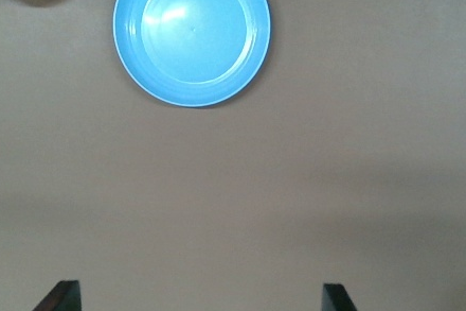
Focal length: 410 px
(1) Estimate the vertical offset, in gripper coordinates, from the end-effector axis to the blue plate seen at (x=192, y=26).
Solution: Up 16.8 cm.
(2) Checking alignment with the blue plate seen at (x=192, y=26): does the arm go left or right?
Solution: left
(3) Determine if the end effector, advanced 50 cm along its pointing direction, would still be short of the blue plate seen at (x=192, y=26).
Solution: No.
